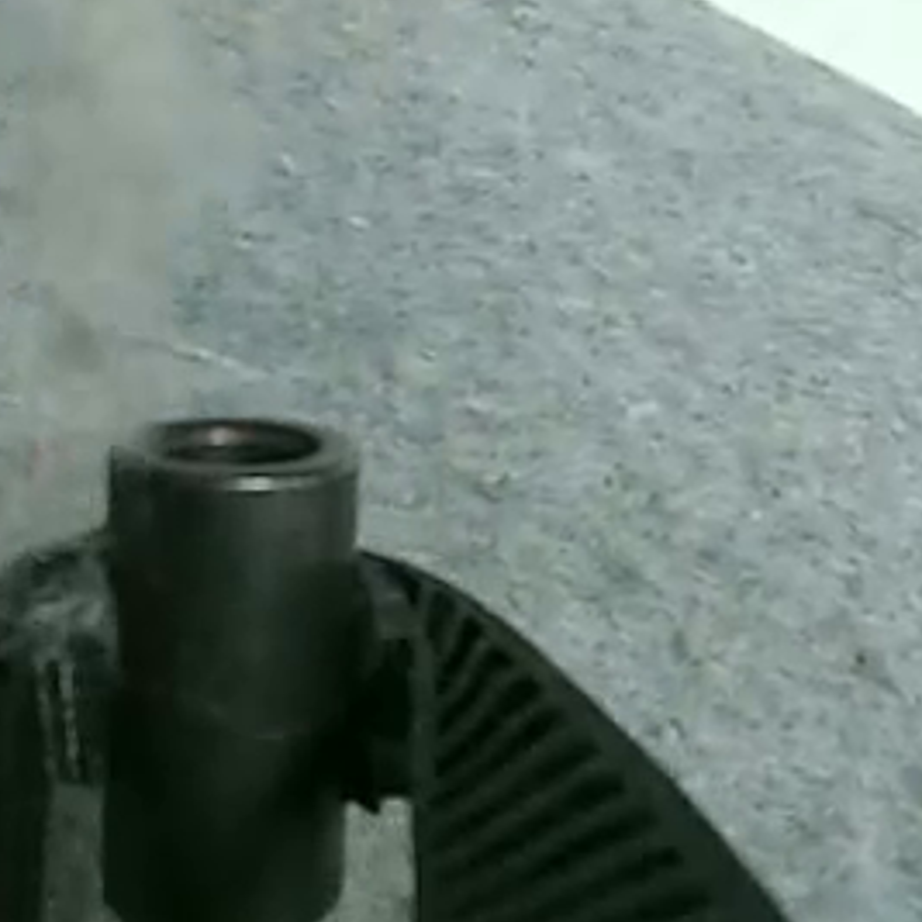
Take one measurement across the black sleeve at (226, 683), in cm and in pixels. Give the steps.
Real span ≈ 1.9 cm
Edges: (111, 680), (366, 687)
Apparent span = √((366 − 111)² + (687 − 680)²) = 255 px
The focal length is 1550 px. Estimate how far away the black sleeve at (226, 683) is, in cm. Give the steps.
Depth = focal length × real span / apparent span = 1550 × 1.9 / 255 = 11.5 cm
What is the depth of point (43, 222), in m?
0.28
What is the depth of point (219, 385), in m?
0.26
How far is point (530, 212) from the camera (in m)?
0.33
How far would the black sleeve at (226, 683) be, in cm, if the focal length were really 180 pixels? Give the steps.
Depth = focal length × real span / apparent span = 180 × 1.9 / 255 = 1.3 cm
